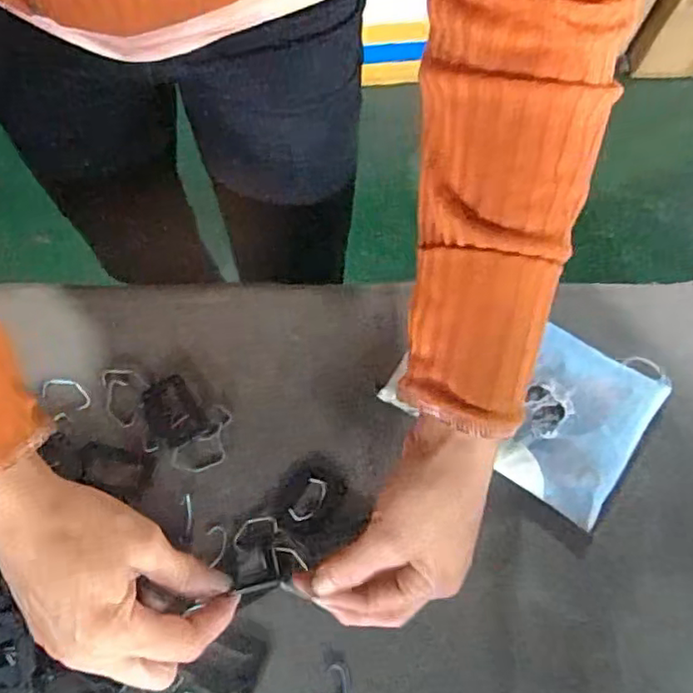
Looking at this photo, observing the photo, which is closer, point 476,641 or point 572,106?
point 572,106

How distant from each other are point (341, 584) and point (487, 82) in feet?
0.794

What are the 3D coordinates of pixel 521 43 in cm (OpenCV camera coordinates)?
(7.0, -12.2, 27.2)

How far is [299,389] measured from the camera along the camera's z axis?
17.98 inches

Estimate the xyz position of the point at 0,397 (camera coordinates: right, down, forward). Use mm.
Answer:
(-151, 23, 256)

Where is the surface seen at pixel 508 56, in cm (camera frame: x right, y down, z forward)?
(6.5, -11.8, 27.5)

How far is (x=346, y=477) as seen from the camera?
0.427 m

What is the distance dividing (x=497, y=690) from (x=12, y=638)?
1.016 feet

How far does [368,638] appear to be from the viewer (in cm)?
39.3

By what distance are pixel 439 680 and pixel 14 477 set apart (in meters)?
0.296

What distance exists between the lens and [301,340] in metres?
0.471

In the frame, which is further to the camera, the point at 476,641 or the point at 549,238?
the point at 476,641

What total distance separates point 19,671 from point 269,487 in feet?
0.630

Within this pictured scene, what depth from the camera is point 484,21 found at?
0.908ft

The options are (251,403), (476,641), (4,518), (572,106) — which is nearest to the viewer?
(4,518)

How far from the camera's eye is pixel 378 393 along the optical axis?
1.458 feet

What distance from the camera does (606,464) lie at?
16.50 inches

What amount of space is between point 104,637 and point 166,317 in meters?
0.264

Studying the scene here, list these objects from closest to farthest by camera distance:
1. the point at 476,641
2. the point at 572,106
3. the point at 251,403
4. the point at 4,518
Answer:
the point at 4,518 → the point at 572,106 → the point at 476,641 → the point at 251,403

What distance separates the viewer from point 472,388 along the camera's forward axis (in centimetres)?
28.8

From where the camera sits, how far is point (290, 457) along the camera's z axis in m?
0.434

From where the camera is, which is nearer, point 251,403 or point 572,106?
point 572,106

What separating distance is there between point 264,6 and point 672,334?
37.4cm
